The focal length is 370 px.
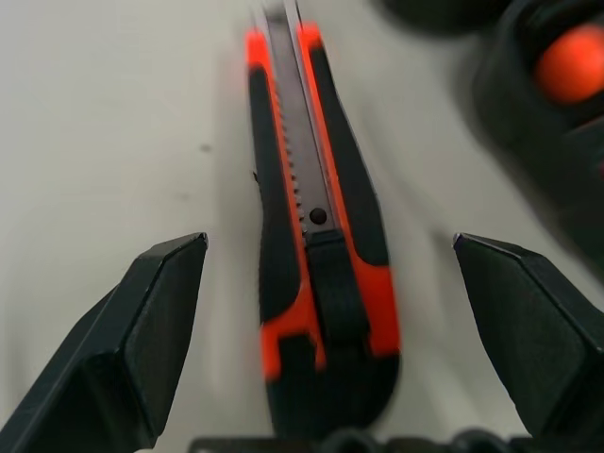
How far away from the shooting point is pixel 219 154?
12.5cm

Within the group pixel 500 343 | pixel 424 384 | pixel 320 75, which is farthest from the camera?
pixel 320 75

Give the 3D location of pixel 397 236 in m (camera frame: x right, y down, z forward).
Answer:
(0.030, 0.003, 0.115)

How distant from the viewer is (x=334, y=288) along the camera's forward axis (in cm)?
9.6

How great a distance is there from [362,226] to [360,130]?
40mm

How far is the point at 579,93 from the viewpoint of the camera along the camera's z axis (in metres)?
0.114

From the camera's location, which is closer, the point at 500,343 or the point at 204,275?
the point at 500,343

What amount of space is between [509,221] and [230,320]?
0.088 metres

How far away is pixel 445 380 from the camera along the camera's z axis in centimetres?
10.3

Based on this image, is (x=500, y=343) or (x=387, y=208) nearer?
(x=500, y=343)

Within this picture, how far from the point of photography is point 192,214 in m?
0.118

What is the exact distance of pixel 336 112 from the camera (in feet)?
0.385

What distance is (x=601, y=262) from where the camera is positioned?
0.105 m

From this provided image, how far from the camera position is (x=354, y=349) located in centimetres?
9.3

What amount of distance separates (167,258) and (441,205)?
8.2 cm

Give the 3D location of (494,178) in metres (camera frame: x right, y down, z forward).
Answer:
(0.061, -0.015, 0.117)

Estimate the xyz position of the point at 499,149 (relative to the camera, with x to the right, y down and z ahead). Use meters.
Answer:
(0.064, -0.025, 0.120)

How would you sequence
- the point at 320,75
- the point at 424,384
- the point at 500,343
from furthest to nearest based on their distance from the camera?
the point at 320,75, the point at 424,384, the point at 500,343

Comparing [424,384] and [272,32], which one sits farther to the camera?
[272,32]

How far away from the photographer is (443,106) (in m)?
0.126

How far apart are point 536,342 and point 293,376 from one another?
0.053 metres

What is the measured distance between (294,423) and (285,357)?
15 millimetres

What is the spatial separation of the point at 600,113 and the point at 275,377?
123 mm
